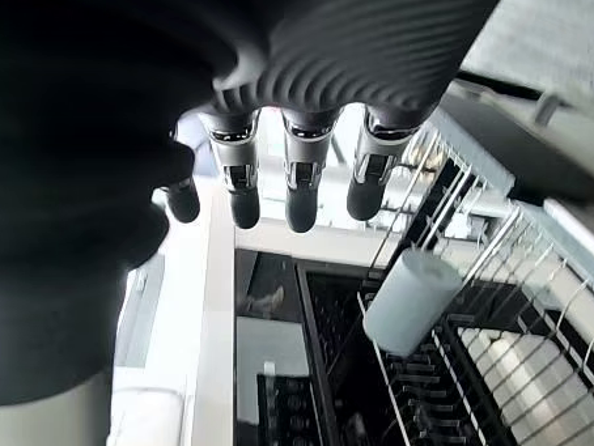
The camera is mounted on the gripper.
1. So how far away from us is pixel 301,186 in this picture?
Around 6.9 inches.
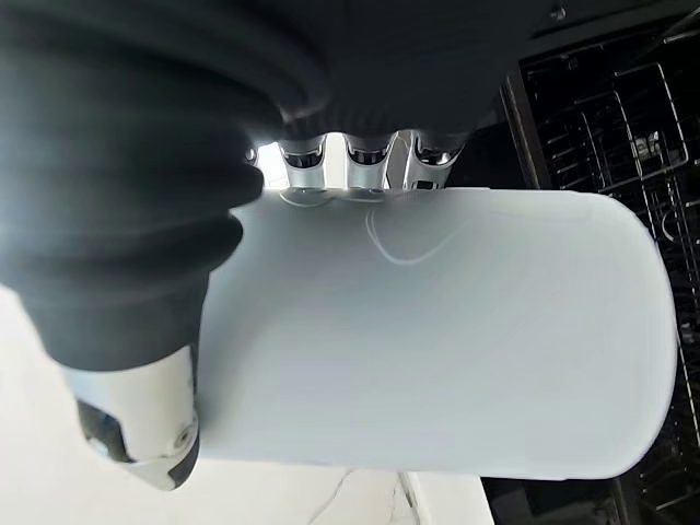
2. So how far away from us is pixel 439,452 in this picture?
Around 4.0 inches.
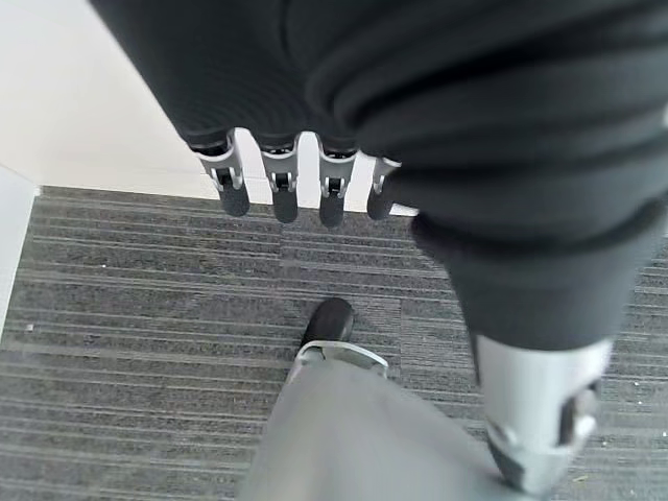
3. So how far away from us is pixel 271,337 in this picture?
Around 20.5 inches.
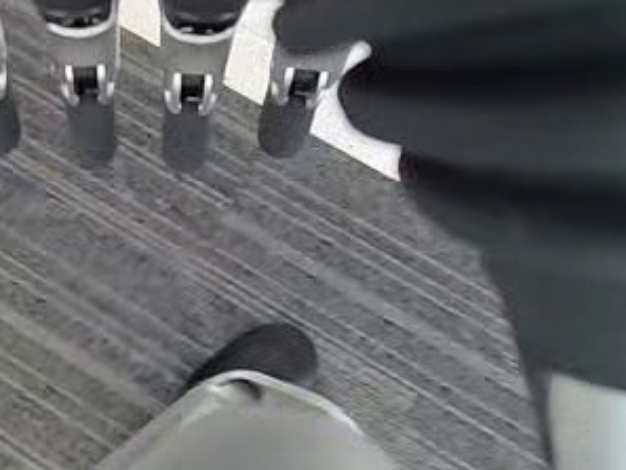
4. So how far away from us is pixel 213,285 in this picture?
Around 20.7 inches.
